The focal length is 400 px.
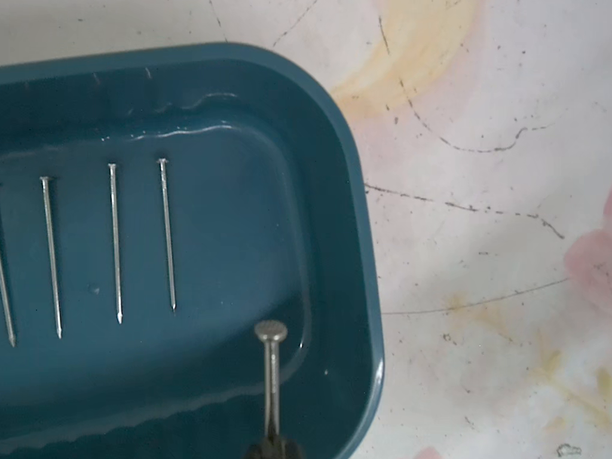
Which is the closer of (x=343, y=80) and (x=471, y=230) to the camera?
(x=343, y=80)

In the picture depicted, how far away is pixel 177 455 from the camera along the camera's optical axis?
18.1 centimetres

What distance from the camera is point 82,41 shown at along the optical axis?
18.6 centimetres

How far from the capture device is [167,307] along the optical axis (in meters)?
0.203

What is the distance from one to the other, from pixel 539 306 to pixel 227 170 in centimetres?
19.9

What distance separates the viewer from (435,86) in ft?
0.749

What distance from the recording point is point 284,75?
144mm

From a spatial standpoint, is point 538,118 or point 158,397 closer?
point 158,397

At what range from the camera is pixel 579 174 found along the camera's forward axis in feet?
0.829

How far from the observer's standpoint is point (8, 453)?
0.186m

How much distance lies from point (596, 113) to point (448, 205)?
0.104 meters

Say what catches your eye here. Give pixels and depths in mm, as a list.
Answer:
- teal storage box [344,274]: 176 mm

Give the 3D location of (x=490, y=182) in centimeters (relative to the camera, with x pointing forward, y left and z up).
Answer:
(24.0, -10.4, 2.5)

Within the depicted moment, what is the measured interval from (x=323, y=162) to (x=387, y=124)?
66mm

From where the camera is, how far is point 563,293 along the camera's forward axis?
25.6cm

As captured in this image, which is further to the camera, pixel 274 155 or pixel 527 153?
pixel 527 153

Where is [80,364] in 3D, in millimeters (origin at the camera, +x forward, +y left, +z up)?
(194, 116, -64)

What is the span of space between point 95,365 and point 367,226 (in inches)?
5.98
